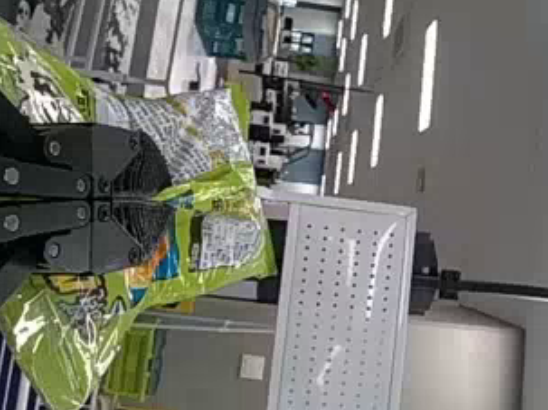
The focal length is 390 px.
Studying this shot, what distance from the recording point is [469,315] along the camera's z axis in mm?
2463

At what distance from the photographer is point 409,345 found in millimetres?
2165

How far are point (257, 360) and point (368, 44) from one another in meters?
5.957

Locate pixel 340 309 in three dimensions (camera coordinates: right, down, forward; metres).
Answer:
(0.099, 0.154, 0.573)

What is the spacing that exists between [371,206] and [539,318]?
2068mm

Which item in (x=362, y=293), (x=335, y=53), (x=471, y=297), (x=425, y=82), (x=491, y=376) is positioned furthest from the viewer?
(x=335, y=53)

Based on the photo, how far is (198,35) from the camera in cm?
173.5

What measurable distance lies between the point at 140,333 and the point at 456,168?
282.7 centimetres

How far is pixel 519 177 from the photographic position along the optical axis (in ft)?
7.802

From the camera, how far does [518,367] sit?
212.9 cm

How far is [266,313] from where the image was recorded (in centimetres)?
225.3

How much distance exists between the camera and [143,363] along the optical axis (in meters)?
1.811

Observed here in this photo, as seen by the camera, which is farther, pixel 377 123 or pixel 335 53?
pixel 335 53

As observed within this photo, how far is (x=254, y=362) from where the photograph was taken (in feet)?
7.145

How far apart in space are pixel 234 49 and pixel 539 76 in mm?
1903

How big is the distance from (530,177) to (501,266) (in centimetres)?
60.6

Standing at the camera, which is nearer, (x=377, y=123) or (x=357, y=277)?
(x=357, y=277)

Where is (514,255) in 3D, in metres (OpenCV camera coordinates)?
(1.507, 0.318, 2.337)

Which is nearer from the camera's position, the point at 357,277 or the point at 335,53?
the point at 357,277

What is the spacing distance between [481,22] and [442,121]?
96.0 centimetres

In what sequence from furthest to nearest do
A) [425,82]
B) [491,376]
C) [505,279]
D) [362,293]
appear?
1. [425,82]
2. [505,279]
3. [491,376]
4. [362,293]

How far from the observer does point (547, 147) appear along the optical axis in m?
2.149

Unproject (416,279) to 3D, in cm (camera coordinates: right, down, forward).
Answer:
(54.8, 28.4, 146.3)
